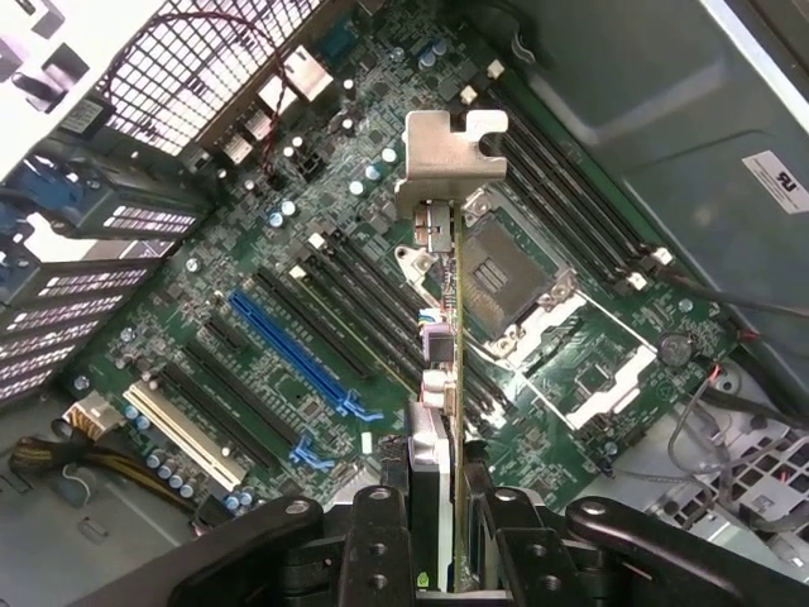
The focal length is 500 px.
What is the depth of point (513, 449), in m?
0.314
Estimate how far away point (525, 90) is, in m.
0.288
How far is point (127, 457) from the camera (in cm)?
29.3
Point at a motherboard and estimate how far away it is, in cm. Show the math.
Pixel: (262, 366)
Edge pixels: (221, 498), (575, 144)
Span in the image = √((575 - 221)² + (498 - 144)²) = 501 px
Physical span ≈ 30.5 cm
Depth = focal length · physical span / span in the image = 500 · 30.5 / 501 = 30.4 cm
